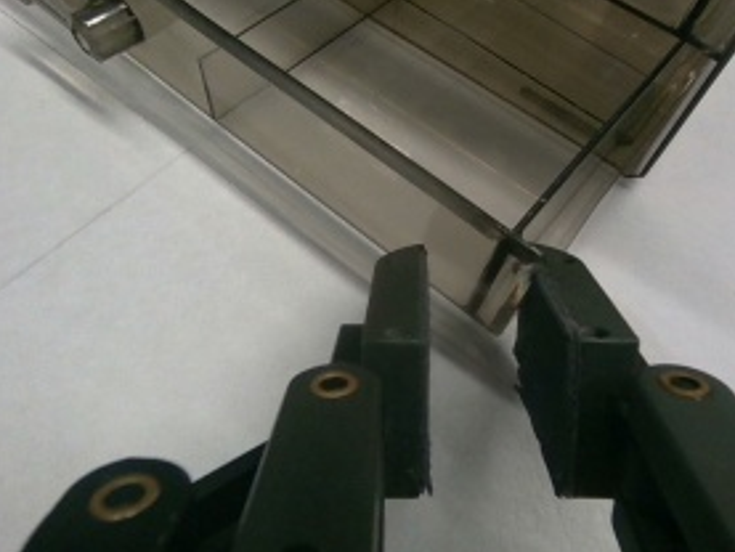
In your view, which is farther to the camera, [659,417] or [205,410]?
[205,410]

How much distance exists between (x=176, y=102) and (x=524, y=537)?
0.389 ft

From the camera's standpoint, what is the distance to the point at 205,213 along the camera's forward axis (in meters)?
0.126

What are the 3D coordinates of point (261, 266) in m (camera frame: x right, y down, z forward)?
(-0.021, -0.002, 0.121)

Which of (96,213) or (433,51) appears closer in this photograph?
(96,213)

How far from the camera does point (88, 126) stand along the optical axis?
136mm

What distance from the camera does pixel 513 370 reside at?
11.2 centimetres

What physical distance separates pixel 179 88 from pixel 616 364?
0.115 metres

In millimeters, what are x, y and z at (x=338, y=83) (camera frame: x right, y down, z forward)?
(-7, -46, 139)

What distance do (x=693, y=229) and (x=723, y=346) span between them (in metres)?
0.030

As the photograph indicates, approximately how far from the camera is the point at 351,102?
135mm

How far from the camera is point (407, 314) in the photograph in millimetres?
73

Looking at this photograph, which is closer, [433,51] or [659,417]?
[659,417]

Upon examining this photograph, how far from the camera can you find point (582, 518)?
0.100 meters

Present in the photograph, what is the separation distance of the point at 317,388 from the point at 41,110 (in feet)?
0.369

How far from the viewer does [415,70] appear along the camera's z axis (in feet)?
0.472

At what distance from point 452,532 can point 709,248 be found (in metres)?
0.088

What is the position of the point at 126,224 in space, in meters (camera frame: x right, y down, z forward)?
(-0.050, -0.011, 0.124)

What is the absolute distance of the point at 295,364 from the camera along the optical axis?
0.366ft

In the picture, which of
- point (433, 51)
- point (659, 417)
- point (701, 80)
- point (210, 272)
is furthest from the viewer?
point (433, 51)

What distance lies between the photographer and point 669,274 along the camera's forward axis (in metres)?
0.124

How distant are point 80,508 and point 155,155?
0.094 m

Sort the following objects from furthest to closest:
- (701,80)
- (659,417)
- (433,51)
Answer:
(433,51)
(701,80)
(659,417)
